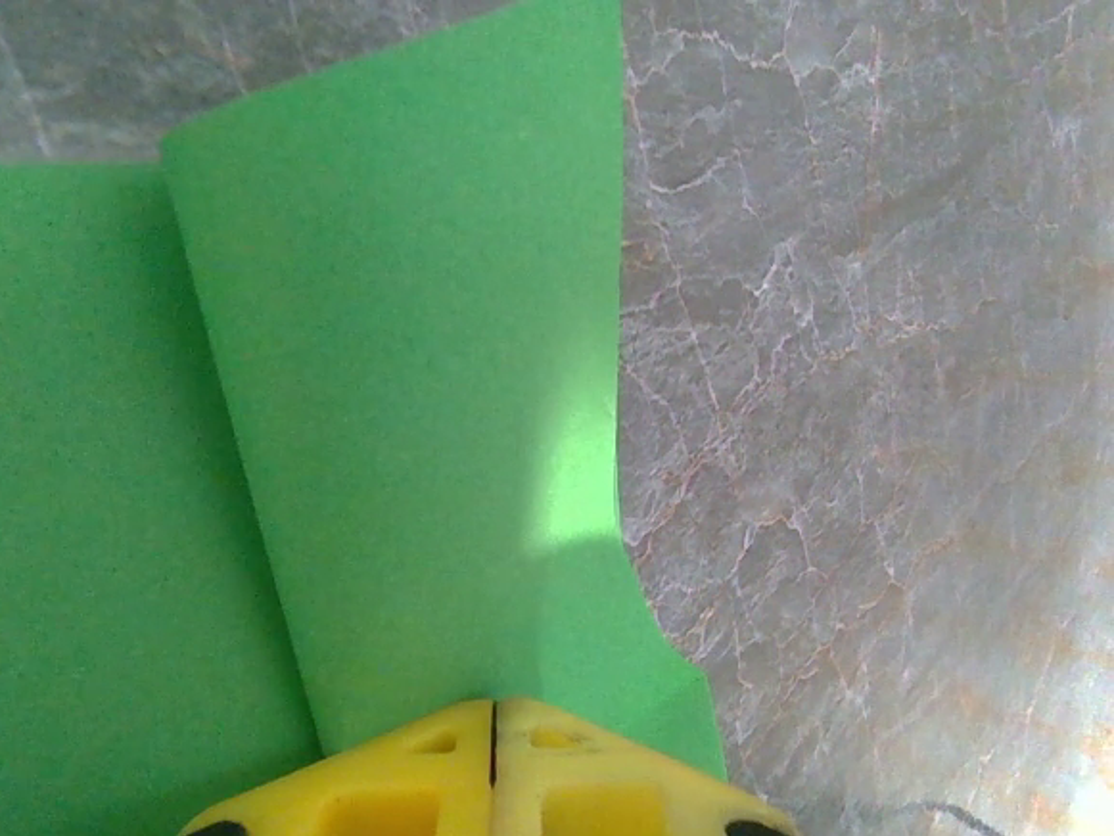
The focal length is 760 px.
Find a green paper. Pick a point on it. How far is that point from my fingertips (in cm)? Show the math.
Where the fingertips would meet: pixel (500, 741), depth ≈ 9.4 cm
Green paper: pixel (405, 348), depth ≈ 7.7 cm
Forward = object depth - fingertip depth = 7.7 - 9.4 = -1.7 cm
Right of the fingertips ≈ -1.0 cm
Down from the fingertips ≈ -4.6 cm
Straight-line distance = √(forward² + right² + down²) = √((-1.7)² + (-1.0)² + (-4.6)²) = 5.0 cm
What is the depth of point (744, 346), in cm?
12.4
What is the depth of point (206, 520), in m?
0.069
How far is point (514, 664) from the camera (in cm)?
9.5
